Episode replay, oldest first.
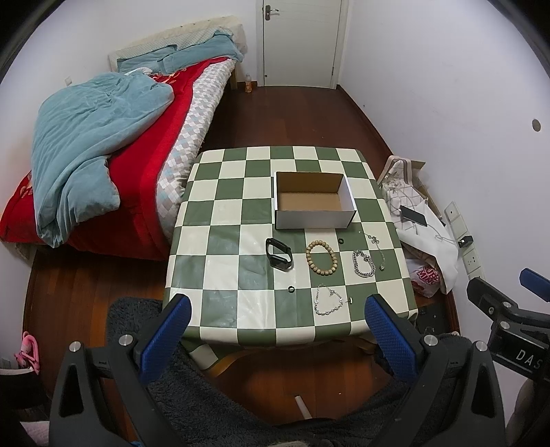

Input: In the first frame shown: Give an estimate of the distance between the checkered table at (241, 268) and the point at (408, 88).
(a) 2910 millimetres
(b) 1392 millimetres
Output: b
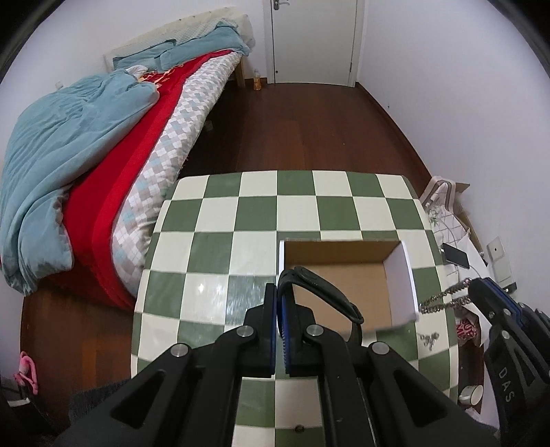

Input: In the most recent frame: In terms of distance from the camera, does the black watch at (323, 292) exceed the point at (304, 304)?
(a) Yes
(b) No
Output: b
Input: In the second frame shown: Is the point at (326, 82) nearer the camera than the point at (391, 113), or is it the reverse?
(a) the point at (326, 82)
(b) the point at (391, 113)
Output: b
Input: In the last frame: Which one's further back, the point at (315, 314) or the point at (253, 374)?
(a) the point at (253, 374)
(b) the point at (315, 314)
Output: b
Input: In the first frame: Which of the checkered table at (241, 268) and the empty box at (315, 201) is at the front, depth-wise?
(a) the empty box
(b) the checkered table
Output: b
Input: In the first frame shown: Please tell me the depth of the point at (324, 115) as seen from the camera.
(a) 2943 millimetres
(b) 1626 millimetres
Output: b
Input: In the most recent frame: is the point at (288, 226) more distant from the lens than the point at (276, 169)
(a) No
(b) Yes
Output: a
